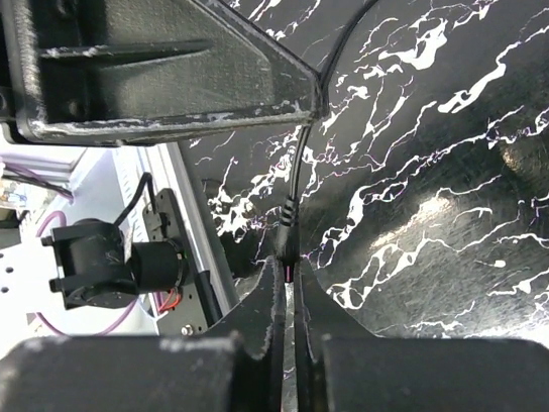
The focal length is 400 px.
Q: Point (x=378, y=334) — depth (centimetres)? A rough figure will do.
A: about 32 centimetres
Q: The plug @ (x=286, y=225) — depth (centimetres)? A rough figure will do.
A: about 14 centimetres
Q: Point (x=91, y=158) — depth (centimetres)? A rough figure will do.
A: about 70 centimetres
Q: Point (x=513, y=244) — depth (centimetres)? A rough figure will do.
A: about 26 centimetres
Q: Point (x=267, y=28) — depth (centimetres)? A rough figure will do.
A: about 43 centimetres
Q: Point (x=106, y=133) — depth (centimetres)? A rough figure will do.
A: about 12 centimetres
